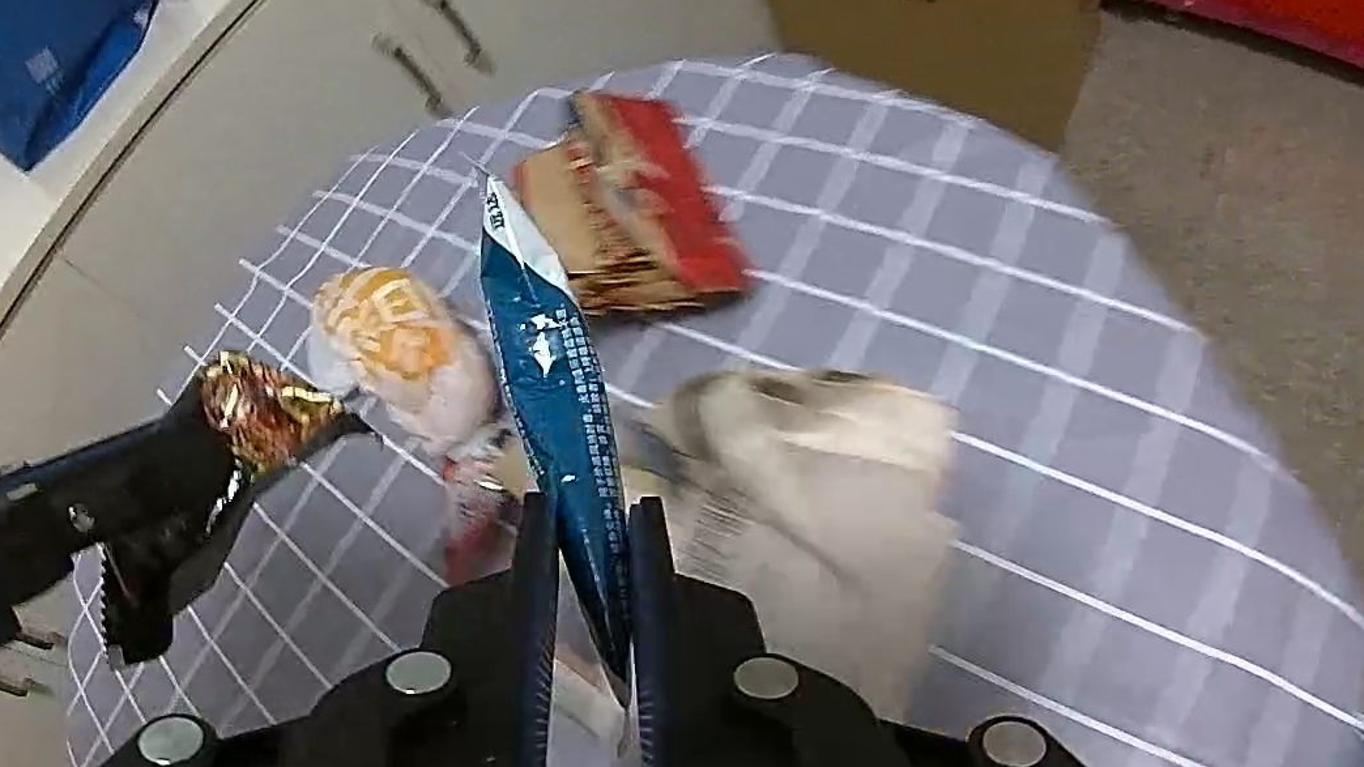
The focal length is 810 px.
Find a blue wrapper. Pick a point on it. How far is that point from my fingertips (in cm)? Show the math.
Where the fingertips would meet: pixel (604, 543), depth ≈ 12.9 cm
Blue wrapper: pixel (541, 336), depth ≈ 12.6 cm
Forward = object depth - fingertip depth = 12.6 - 12.9 = -0.3 cm
Right of the fingertips ≈ -1.0 cm
Down from the fingertips ≈ -3.4 cm
Distance = √(forward² + right² + down²) = √((-0.3)² + (-1.0)² + (-3.4)²) = 3.6 cm
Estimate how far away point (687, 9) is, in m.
1.044
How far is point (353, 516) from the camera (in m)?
0.339
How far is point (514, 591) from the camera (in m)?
0.096
